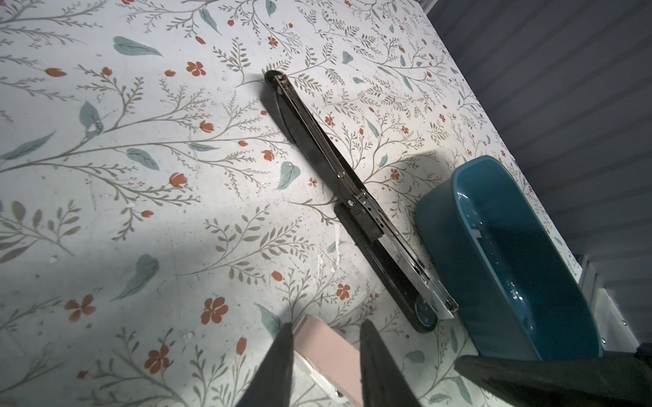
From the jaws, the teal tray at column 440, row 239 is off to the right as seen in the photo.
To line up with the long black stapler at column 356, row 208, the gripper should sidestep right.
